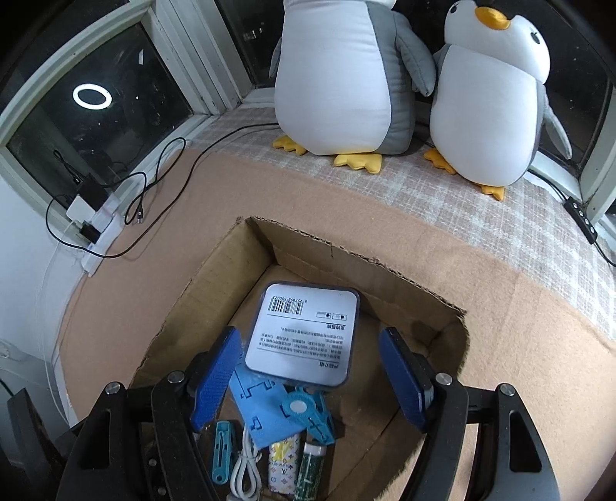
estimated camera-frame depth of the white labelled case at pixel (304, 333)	14 centimetres
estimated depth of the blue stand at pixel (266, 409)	14 centimetres
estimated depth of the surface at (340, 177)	25 centimetres
